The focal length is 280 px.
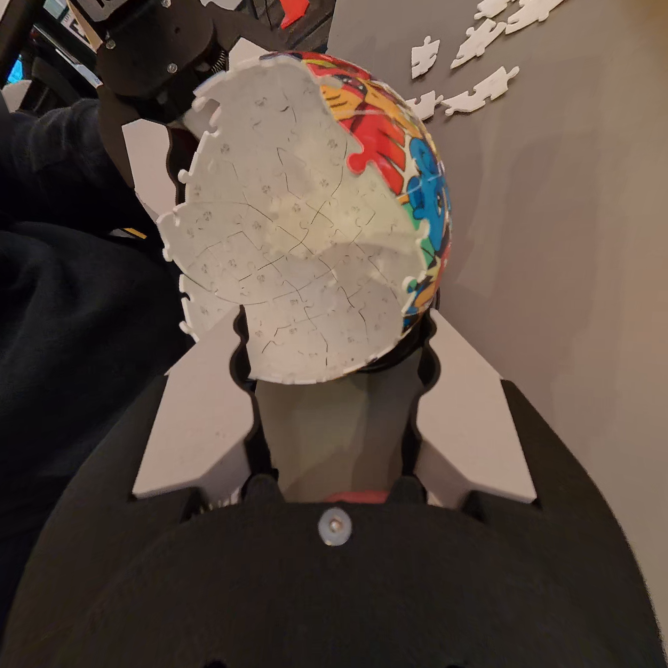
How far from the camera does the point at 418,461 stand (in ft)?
0.23

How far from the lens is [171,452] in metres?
0.07

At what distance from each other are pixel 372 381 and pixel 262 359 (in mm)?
71

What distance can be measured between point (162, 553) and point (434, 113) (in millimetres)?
283

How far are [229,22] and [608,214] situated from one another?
0.753ft

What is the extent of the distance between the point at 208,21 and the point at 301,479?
273mm

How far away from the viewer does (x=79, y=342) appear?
194 mm

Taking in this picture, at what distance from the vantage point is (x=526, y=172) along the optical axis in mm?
160

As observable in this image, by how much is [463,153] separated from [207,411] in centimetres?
21.9

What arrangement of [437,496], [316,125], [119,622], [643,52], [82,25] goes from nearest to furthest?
[119,622] < [437,496] < [316,125] < [643,52] < [82,25]

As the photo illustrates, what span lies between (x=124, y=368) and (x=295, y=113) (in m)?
0.21

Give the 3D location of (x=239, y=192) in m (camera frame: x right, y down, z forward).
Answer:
(-0.043, -0.064, 0.128)

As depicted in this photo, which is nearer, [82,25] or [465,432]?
[465,432]

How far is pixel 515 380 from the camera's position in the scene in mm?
130

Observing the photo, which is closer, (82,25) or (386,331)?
(386,331)

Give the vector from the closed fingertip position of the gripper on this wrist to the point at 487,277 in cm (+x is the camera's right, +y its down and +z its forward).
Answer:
(8.3, -1.6, 0.0)

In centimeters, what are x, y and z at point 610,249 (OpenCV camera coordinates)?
(12.5, -3.8, 12.6)

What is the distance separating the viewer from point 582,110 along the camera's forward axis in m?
0.15

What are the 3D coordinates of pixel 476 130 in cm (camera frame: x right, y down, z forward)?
(9.6, -13.7, 18.9)

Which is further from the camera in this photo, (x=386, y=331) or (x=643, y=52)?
(x=643, y=52)

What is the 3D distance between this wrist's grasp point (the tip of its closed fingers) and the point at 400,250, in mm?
62

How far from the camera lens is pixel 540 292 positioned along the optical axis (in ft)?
0.45

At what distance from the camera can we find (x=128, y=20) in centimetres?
16.4

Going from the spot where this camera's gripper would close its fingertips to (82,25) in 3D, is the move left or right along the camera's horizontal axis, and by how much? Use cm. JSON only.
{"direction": "left", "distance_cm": 15.7}

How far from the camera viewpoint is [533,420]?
0.244 feet

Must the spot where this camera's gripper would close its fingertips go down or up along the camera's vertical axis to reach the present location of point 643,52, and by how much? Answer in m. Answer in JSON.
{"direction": "up", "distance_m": 0.132}

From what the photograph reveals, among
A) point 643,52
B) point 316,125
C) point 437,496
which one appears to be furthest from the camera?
point 643,52
